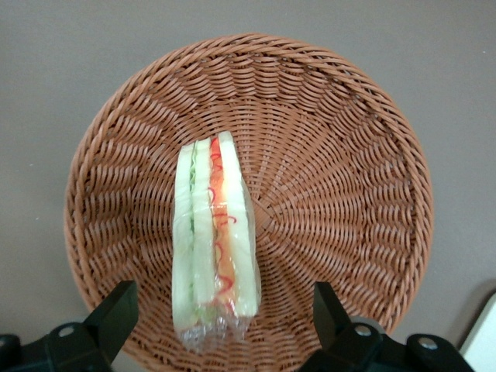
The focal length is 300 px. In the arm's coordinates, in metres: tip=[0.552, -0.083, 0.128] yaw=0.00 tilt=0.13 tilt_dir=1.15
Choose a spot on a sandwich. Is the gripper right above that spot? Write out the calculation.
Sandwich: pixel (213, 240)
Where the gripper would land: (228, 280)
Error right in the image ≈ -0.008 m
Error up in the image ≈ 0.020 m
Image right, in the arm's axes = (cos(yaw), sin(yaw)) = (cos(0.00), sin(0.00)) = (1.000, 0.000)
Image up, in the arm's axes = (-sin(yaw), cos(yaw)) = (0.000, 1.000)
Move = error right · image right + error up · image up = -0.008 · (1.000, 0.000) + 0.020 · (0.000, 1.000) = (-0.008, 0.020) m
Goal = tip + move = (0.552, -0.083) + (-0.008, 0.020) = (0.544, -0.063) m
Length of the move = √((-0.008)² + 0.020²) = 0.022 m
Lined up (within 0.02 m)? 0.022 ≥ 0.02, so no
